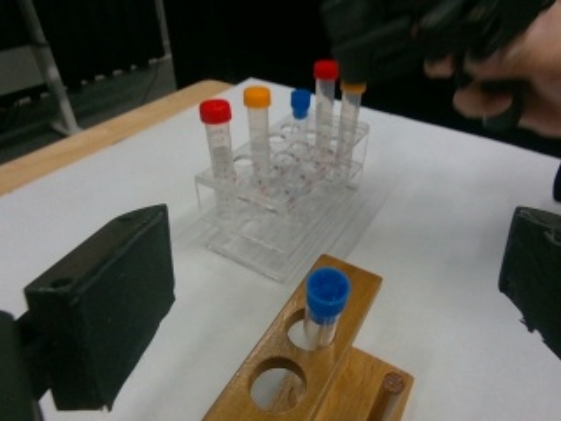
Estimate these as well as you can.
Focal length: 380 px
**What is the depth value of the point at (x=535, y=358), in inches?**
9.7 inches

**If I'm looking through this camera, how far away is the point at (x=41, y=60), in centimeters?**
156.9 centimeters

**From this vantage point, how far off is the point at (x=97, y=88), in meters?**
2.238 meters

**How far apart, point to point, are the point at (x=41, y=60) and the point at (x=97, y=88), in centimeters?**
68.2 centimeters

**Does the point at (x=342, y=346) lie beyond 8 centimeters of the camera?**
yes

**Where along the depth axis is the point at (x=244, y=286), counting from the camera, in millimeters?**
299 millimeters

